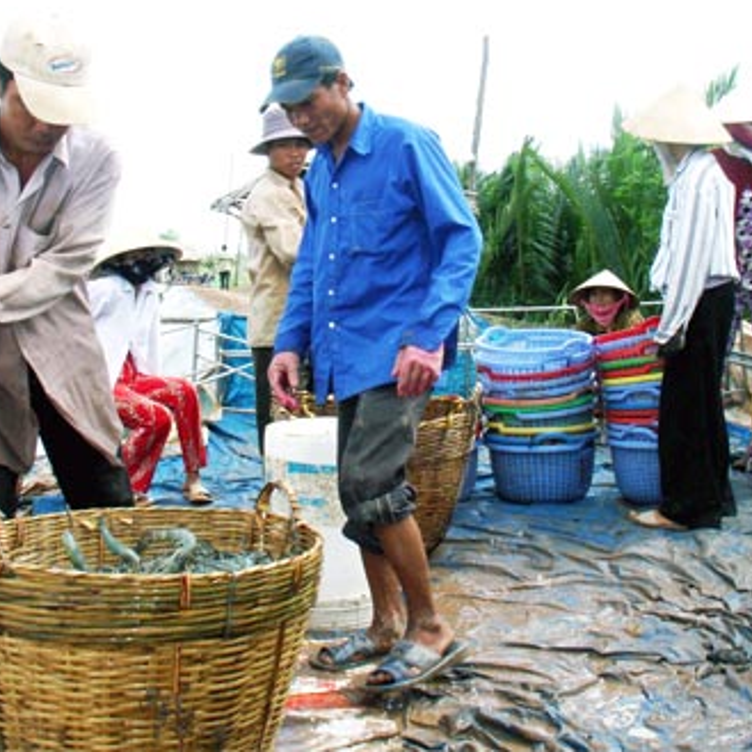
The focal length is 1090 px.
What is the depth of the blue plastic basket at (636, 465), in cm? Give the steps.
Endpoints: (631, 425), (636, 506)
Real span ≈ 36.7 cm
Span in pixels = √((636 − 631)² + (506 − 425)²) = 81 px
Depth = focal length × real span ÷ span in pixels = 1090 × 36.7 ÷ 81 = 493.9 cm
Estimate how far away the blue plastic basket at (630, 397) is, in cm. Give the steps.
Endpoints: (600, 396), (660, 395)
Real span ≈ 26.8 cm
Span in pixels = √((660 − 600)² + (396 − 395)²) = 60 px
Depth = focal length × real span ÷ span in pixels = 1090 × 26.8 ÷ 60 = 486.9 cm
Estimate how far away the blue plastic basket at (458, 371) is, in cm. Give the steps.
Endpoints: (467, 349), (441, 395)
Real span ≈ 29.9 cm
Span in pixels = √((467 − 441)² + (395 − 349)²) = 53 px
Depth = focal length × real span ÷ span in pixels = 1090 × 29.9 ÷ 53 = 614.9 cm
